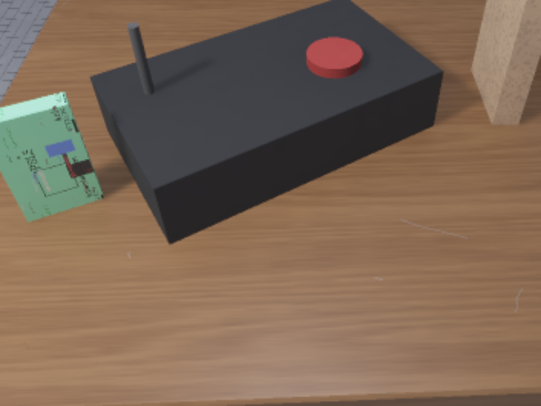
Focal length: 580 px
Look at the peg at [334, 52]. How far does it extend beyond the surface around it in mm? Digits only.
8
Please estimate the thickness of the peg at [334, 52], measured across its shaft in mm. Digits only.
38
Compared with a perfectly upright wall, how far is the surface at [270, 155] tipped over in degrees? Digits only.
0
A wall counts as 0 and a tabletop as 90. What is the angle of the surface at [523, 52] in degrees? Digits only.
0
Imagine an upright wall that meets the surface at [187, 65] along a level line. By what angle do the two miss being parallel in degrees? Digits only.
90
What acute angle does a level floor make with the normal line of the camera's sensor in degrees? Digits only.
49
